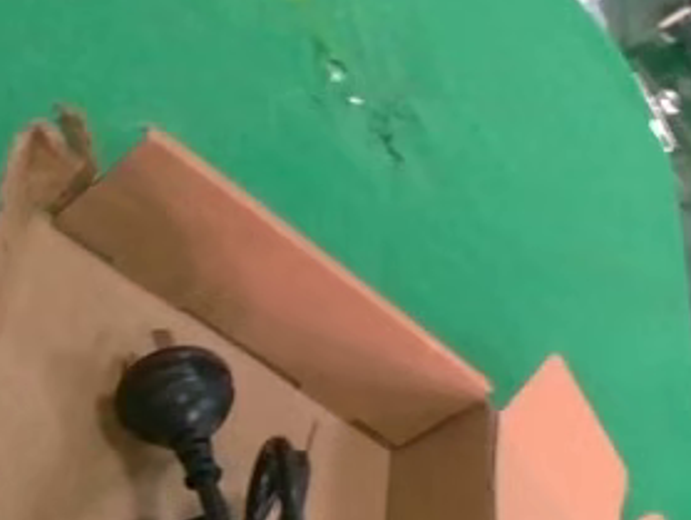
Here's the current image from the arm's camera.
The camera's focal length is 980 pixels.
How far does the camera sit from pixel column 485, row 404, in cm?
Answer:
About 39.0 cm.
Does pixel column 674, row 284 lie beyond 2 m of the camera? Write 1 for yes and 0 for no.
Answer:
0
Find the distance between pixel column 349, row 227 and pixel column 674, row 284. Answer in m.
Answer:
About 0.395 m.
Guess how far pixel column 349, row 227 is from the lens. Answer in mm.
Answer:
About 456 mm.
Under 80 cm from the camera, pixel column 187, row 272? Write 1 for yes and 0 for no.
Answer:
1
